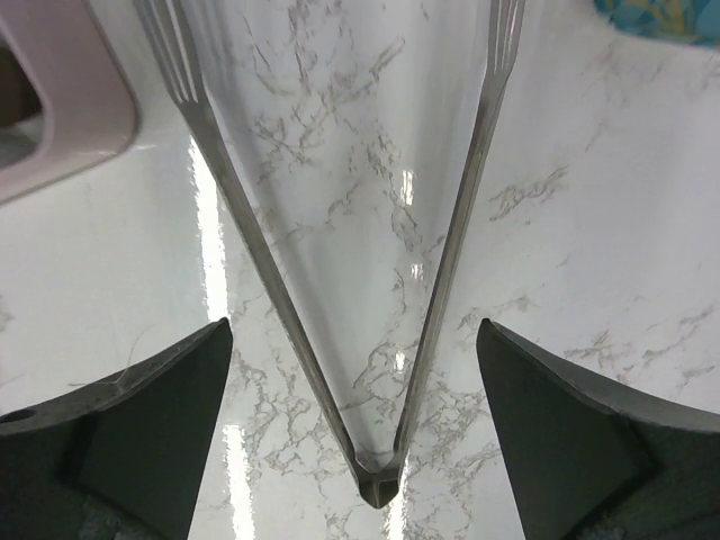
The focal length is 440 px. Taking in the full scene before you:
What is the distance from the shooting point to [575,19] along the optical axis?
7.03 inches

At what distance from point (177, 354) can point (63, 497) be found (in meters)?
0.047

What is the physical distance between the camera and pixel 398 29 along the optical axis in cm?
18.0

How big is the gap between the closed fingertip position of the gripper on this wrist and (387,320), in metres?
0.077

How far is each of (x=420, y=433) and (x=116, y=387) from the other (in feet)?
0.627

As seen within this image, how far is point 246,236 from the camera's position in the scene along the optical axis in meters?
0.209

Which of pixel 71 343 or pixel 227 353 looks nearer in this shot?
pixel 227 353

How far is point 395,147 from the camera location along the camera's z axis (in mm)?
196

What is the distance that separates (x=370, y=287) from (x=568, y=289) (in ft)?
0.324

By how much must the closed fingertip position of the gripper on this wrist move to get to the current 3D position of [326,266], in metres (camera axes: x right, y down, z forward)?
(-0.013, -0.023, 0.065)

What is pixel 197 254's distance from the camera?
0.212m

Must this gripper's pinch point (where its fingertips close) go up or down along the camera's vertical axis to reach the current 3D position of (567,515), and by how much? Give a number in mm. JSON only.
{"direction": "down", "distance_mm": 28}

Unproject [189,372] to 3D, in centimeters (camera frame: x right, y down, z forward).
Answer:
(-4.4, 2.6, 11.4)

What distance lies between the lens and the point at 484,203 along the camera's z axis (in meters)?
0.204

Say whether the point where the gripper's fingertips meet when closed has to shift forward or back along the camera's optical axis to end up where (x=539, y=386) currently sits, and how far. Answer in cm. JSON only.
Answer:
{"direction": "back", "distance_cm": 4.9}

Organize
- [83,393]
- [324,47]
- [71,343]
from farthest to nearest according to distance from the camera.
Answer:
1. [71,343]
2. [324,47]
3. [83,393]

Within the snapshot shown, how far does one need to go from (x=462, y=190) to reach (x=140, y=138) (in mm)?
147

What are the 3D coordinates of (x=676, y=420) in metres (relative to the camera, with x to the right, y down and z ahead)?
(0.050, 0.023, 0.068)

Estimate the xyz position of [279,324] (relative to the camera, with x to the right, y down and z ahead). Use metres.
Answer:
(-0.040, 0.027, 0.225)

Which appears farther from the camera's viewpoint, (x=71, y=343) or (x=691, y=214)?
(x=71, y=343)

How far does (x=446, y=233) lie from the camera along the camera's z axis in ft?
0.685

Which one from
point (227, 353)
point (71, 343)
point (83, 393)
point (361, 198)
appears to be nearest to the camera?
point (83, 393)

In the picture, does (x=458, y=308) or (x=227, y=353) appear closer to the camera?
(x=227, y=353)

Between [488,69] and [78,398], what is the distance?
18.5 cm

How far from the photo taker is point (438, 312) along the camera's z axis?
223mm

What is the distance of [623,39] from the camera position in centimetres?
18.1

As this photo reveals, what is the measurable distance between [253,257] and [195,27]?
0.101m
